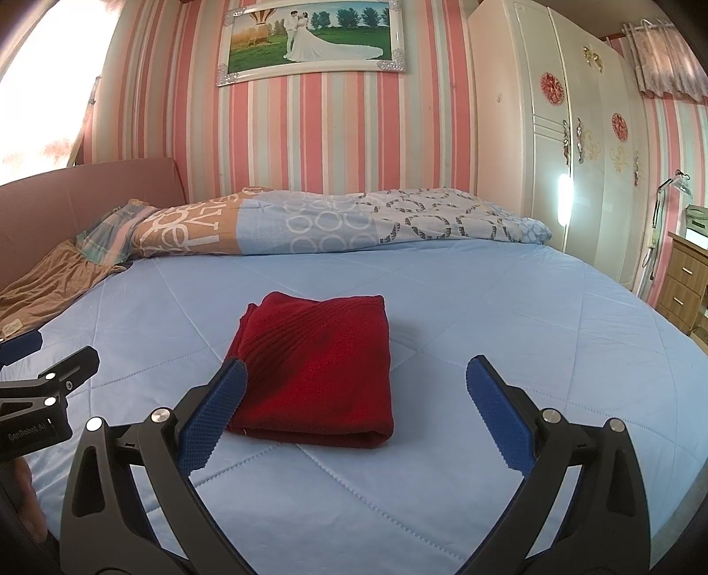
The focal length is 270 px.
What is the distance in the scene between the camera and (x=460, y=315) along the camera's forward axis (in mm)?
517

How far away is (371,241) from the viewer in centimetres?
91.8

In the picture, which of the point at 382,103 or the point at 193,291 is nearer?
the point at 193,291

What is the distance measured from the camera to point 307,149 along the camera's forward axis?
1.692m

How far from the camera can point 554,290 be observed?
591 millimetres

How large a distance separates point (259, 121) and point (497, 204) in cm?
168.5

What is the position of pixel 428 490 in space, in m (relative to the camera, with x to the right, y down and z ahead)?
(0.069, 0.195, 0.196)

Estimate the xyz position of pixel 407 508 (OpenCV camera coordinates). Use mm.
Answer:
(47, 203, 180)

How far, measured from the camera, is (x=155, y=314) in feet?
1.711

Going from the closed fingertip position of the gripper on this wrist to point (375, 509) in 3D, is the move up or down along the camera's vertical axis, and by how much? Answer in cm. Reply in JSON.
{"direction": "down", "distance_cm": 16.5}

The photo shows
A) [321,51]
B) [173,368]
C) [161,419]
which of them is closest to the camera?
[161,419]

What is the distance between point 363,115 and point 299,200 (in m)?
0.985

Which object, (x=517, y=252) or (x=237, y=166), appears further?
(x=237, y=166)

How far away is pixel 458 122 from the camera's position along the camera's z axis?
1.614 m

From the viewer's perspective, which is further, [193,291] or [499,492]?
[193,291]

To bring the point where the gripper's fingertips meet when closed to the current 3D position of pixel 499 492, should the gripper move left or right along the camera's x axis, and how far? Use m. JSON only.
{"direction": "right", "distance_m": 0.139}

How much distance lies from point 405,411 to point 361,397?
76 millimetres

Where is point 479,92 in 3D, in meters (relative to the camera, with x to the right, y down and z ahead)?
(0.892, -1.365, 1.459)

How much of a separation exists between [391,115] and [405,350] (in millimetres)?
1733

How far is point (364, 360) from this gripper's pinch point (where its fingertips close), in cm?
18.2

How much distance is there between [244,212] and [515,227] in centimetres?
108.7

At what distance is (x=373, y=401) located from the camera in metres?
0.261

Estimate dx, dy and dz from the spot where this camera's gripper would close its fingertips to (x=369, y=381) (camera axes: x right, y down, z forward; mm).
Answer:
(15, 70, 152)

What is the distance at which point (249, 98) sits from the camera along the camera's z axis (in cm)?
151.6

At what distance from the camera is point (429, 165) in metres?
1.741

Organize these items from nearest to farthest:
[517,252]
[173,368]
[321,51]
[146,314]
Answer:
[173,368] < [146,314] < [517,252] < [321,51]

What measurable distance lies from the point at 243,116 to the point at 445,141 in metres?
1.448
